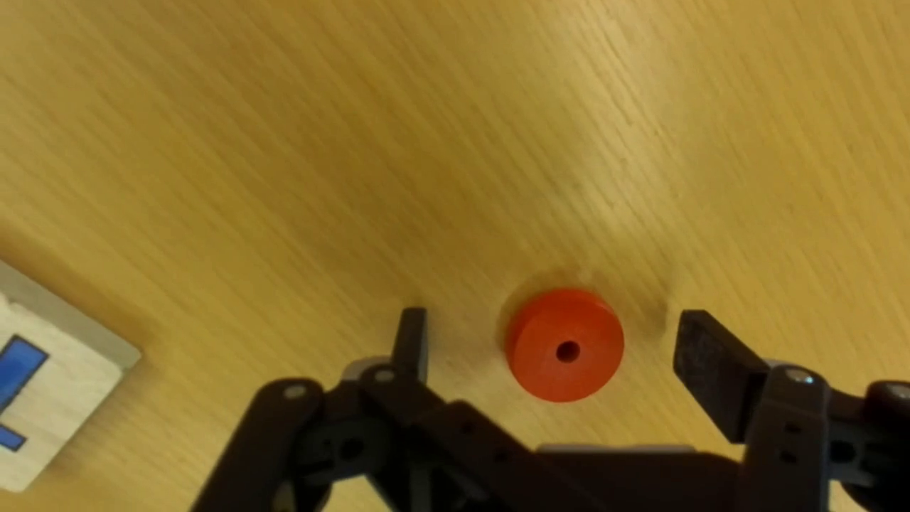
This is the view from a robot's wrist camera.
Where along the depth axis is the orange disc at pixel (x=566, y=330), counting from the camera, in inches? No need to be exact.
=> about 6 in
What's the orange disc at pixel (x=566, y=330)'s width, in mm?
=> about 37 mm
